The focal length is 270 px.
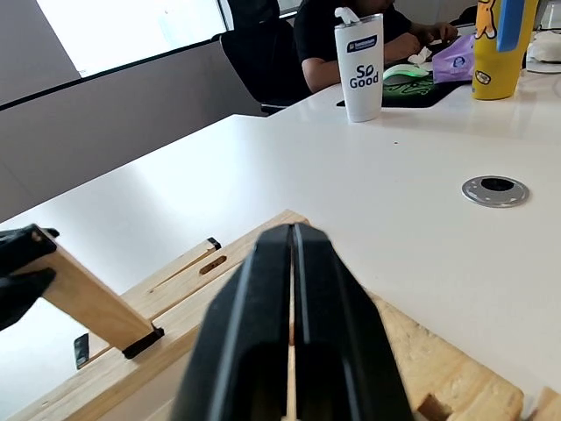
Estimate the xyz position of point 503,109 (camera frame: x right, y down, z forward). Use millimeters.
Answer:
(358, -186, 434)

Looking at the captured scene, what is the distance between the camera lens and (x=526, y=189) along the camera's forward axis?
27.0 centimetres

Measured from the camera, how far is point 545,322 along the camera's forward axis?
0.555 ft

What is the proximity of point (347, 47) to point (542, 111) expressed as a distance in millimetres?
323

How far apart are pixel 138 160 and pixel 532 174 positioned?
753mm

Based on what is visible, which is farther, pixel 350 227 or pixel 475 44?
pixel 475 44

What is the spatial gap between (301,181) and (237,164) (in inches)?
6.64

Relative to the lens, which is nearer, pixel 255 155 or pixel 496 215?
pixel 496 215

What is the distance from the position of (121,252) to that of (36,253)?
237 millimetres

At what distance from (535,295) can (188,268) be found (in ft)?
0.941

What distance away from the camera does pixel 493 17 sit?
413 millimetres

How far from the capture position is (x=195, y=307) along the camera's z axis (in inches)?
8.95

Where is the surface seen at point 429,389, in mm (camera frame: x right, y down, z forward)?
(75, 87, 138)

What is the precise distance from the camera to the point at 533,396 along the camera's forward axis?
0.465 ft

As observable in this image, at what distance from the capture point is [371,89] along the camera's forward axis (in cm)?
51.0

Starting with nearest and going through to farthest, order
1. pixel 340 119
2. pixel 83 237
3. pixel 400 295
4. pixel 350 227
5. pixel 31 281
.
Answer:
pixel 31 281 < pixel 400 295 < pixel 350 227 < pixel 83 237 < pixel 340 119

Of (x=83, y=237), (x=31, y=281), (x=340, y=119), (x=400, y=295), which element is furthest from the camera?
(x=340, y=119)

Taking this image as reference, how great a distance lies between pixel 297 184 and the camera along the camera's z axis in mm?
396

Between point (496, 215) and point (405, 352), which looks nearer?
point (405, 352)

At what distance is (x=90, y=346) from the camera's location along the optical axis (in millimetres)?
217

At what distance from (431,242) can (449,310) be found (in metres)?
0.072

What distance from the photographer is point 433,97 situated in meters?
0.554

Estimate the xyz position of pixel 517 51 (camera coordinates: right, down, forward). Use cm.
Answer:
(37.8, -27.8, 42.3)
